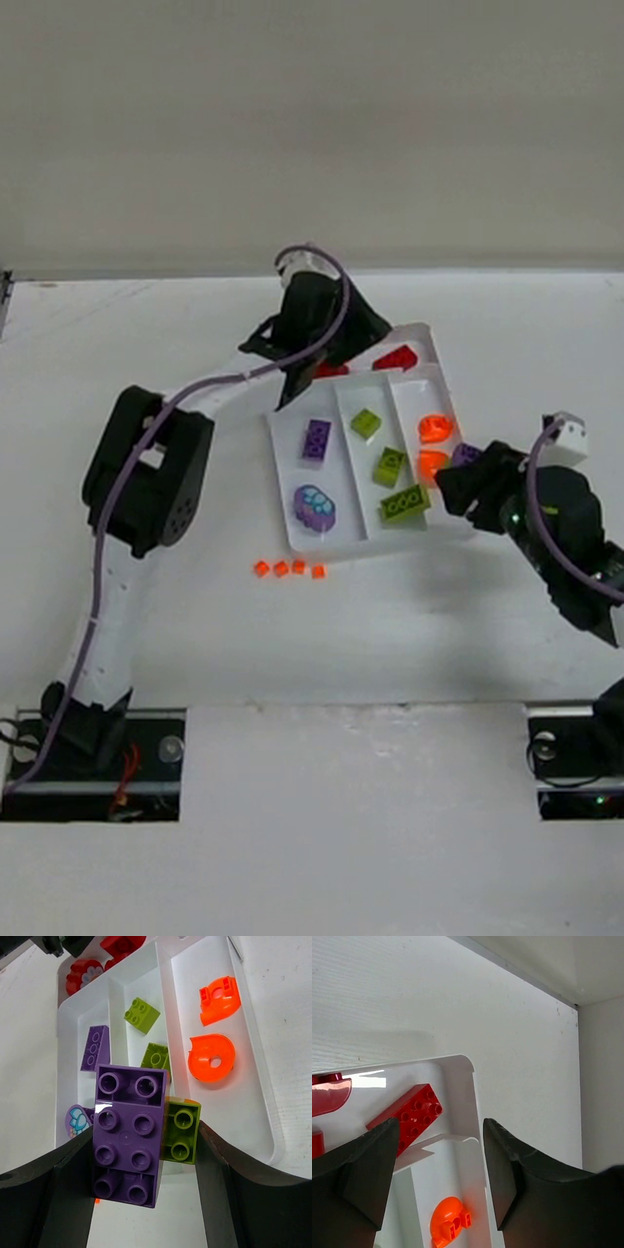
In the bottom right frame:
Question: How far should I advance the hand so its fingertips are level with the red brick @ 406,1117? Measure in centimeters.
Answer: 3.7 cm from the fingertips.

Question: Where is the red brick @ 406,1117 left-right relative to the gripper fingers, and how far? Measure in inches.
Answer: It's 1.3 in left.

